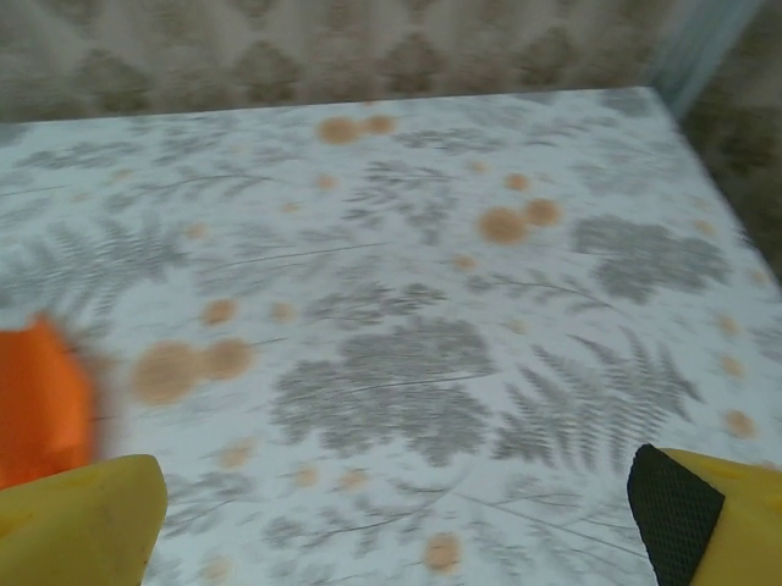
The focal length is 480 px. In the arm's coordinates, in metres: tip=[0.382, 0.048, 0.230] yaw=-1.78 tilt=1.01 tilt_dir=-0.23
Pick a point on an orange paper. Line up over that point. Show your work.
Orange paper: at (44, 385)
Spot straight below the gripper: (386, 553)
Offset right in the picture ≈ -0.216 m
Offset up in the picture ≈ 0.095 m
Picture right, in the arm's axes = (cos(yaw), sin(yaw)) = (cos(-1.78), sin(-1.78)) = (-0.208, -0.978)
Picture up, in the arm's axes = (-sin(yaw), cos(yaw)) = (0.978, -0.208)
Move = offset right × picture right + offset up × picture up = -0.216 × (-0.208, -0.978) + 0.095 × (0.978, -0.208) = (0.138, 0.191) m
New position = tip + move = (0.382, 0.048) + (0.138, 0.191) = (0.520, 0.239) m
Length of the move = √(0.138² + 0.191²) = 0.236 m
Lined up already (within 0.02 m)? 0.236 ≥ 0.02, so no
